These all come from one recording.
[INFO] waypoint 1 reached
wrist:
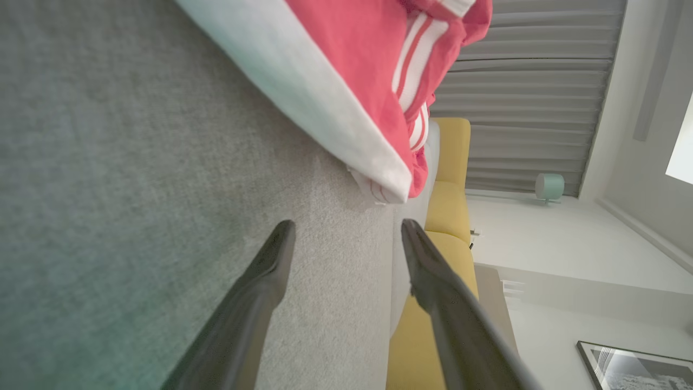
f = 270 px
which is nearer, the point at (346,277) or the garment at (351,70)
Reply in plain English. Between the garment at (351,70) and the point at (346,277), the nearer to the camera turns out to be the garment at (351,70).
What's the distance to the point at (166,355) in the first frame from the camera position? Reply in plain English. The point at (166,355) in the first frame sits 8.0 centimetres from the camera.
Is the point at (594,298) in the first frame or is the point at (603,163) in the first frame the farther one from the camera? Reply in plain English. Between the point at (603,163) in the first frame and the point at (594,298) in the first frame, the one that lies farther from the camera is the point at (603,163) in the first frame.
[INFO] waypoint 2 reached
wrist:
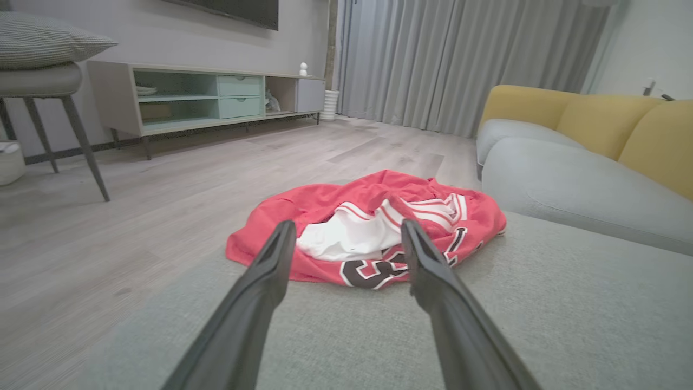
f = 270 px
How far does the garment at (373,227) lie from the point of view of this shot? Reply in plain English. The garment at (373,227) sits 26.9 centimetres from the camera.
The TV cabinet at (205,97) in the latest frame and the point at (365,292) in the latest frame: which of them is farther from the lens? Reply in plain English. Of the pair the TV cabinet at (205,97) in the latest frame and the point at (365,292) in the latest frame, the one farther out is the TV cabinet at (205,97) in the latest frame.
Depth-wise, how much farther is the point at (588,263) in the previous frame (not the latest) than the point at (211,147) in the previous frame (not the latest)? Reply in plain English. The point at (588,263) in the previous frame (not the latest) sits deeper in the scene than the point at (211,147) in the previous frame (not the latest), by 182.4 centimetres.
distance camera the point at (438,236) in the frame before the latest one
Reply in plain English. The z-distance from the camera to the point at (438,236) in the frame before the latest one is 170.2 centimetres.
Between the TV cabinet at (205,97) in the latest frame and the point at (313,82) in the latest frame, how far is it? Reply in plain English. Measured in 3D, the distance from the point at (313,82) in the latest frame to the TV cabinet at (205,97) in the latest frame is 126.4 centimetres.
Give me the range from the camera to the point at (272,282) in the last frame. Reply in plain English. The point at (272,282) in the last frame appears at a camera distance of 7.7 centimetres.
